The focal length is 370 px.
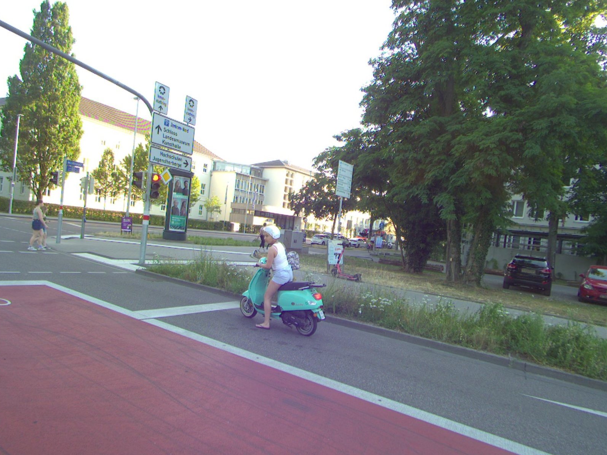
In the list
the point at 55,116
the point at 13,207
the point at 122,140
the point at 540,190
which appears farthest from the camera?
the point at 122,140

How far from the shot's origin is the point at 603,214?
93.3 feet

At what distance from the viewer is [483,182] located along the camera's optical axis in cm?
1352

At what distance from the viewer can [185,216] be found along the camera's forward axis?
943 inches

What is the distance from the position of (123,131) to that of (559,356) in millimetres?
62330

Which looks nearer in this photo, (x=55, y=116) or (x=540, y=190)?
(x=540, y=190)

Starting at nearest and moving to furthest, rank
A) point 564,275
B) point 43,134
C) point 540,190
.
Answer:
point 540,190, point 564,275, point 43,134

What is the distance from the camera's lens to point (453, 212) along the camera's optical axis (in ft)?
44.7

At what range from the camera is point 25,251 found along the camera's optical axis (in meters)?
11.9

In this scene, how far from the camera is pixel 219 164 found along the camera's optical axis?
252 ft

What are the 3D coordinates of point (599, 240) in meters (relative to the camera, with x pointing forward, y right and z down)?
(27.74, 20.82, 0.93)

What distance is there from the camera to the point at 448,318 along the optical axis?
7034 mm

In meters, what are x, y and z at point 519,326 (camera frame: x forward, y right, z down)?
(6.80, 3.80, 1.69)

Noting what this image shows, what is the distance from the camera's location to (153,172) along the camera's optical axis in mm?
46945

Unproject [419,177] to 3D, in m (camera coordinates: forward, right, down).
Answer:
(16.14, 4.85, -2.03)

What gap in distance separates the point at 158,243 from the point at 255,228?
39.8 m

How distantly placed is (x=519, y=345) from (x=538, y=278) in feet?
40.6

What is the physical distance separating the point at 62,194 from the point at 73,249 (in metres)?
43.6

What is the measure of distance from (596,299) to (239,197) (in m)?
64.6

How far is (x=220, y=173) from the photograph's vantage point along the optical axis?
2933 inches

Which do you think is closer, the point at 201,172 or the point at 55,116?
the point at 55,116

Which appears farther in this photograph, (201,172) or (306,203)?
(201,172)

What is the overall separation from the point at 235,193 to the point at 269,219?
10999 millimetres
